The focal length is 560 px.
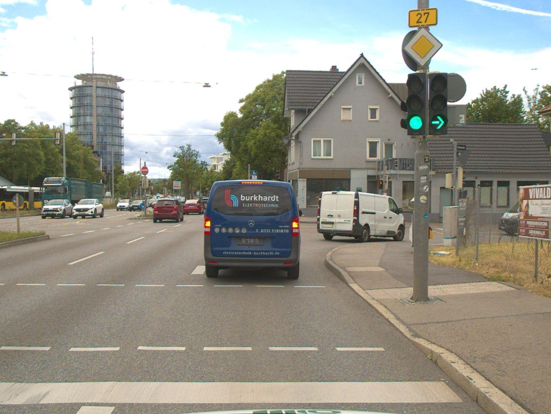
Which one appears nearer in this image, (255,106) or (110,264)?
(110,264)

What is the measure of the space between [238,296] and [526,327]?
14.3 ft

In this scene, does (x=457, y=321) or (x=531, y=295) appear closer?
(x=457, y=321)

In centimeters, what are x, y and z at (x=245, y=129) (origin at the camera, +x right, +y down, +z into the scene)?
(-332, -805, 6063)

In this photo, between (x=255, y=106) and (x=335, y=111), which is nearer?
(x=335, y=111)

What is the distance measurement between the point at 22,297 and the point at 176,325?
3.23 m

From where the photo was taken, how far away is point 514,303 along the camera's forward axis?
25.5ft

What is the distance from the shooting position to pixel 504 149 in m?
41.8

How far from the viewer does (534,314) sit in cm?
711

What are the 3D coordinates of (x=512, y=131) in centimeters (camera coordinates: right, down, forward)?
(1827, -551, 4311)

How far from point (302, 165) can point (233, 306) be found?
35.9 metres

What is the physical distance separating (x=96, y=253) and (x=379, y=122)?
106 ft

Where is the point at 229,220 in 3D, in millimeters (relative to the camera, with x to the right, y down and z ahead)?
(-815, 237, 9917)

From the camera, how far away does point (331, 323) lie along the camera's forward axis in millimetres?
7117

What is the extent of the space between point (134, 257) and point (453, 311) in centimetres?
938

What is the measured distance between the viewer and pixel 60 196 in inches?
2309

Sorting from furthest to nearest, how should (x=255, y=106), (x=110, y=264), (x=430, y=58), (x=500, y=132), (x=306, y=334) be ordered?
1. (x=255, y=106)
2. (x=500, y=132)
3. (x=110, y=264)
4. (x=430, y=58)
5. (x=306, y=334)

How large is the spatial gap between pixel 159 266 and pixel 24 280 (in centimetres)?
313

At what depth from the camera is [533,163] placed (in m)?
40.8

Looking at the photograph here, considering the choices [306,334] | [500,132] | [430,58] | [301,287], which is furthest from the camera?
[500,132]

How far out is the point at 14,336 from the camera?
6.19 metres

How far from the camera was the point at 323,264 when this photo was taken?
1391 centimetres

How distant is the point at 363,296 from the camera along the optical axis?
9152mm
